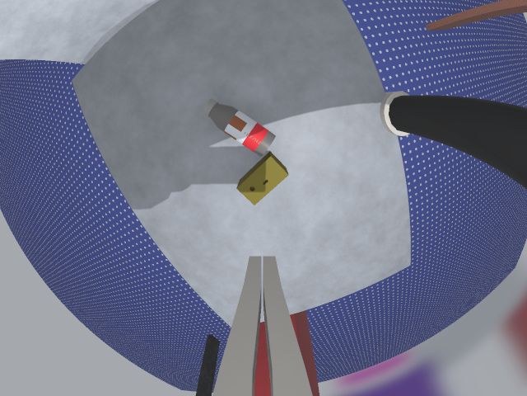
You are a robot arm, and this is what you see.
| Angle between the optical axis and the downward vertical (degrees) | 23 |
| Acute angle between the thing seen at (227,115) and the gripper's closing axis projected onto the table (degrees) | 35 |
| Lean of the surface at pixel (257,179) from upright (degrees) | 90 |
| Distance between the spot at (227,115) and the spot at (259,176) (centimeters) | 11.2 |
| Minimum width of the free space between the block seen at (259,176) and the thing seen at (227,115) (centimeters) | 0.7 |
